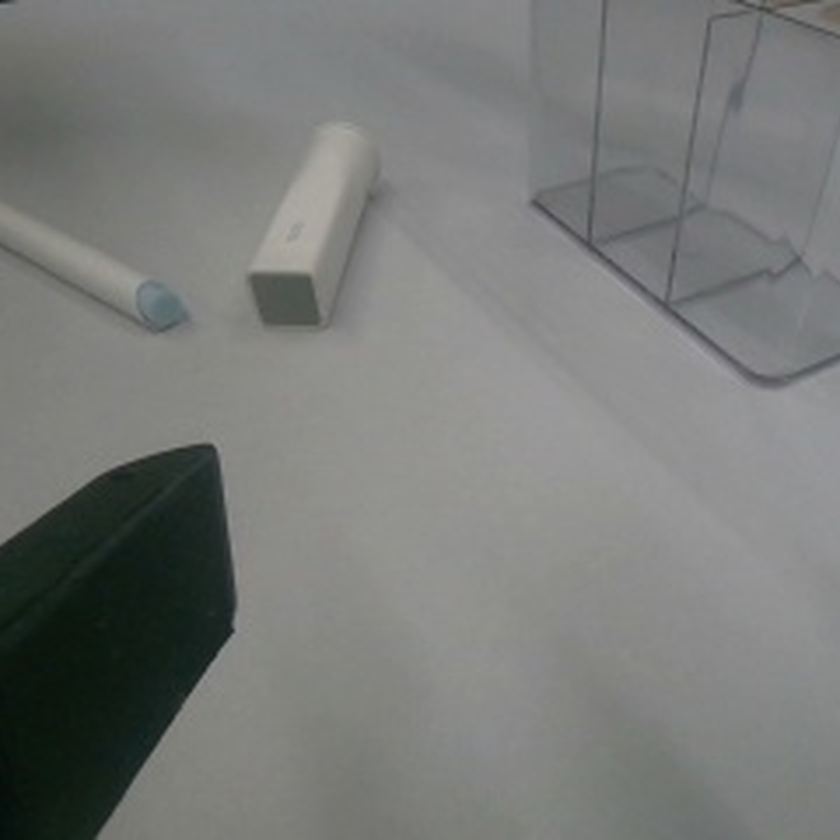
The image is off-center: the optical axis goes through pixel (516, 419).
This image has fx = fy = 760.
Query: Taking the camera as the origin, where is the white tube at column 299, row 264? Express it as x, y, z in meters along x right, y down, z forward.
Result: (-0.059, -0.042, 0.206)
